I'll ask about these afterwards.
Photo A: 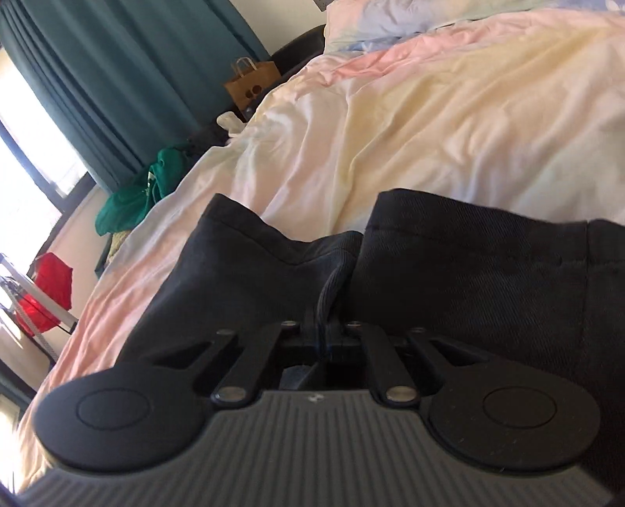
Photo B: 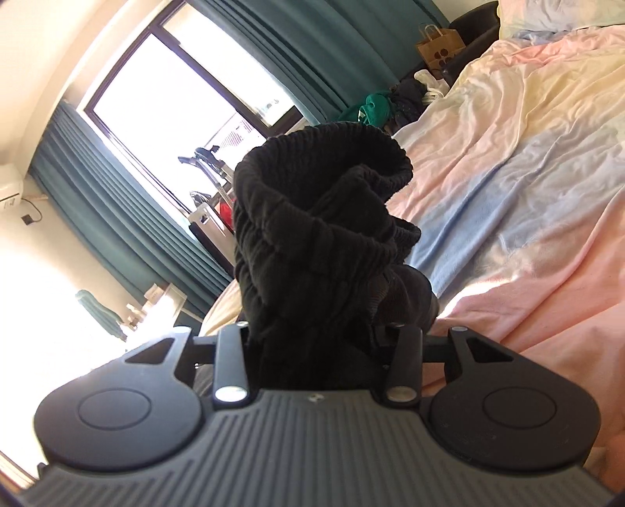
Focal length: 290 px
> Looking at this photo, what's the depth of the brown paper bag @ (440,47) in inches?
52.6 inches.
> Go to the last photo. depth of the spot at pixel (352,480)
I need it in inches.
1.4 inches.
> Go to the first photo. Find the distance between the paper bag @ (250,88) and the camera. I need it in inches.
53.0 inches.
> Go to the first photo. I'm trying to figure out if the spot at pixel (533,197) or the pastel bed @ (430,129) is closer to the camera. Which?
The spot at pixel (533,197).
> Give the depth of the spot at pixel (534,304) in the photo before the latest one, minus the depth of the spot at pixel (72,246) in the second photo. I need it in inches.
-62.3 inches.
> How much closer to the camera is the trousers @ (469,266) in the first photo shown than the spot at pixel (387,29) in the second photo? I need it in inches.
55.2 inches.
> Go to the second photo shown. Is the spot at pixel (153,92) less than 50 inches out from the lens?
No.
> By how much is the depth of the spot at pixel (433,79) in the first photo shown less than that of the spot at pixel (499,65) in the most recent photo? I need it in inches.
11.4 inches.
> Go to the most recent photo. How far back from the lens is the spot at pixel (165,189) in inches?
79.2 inches.
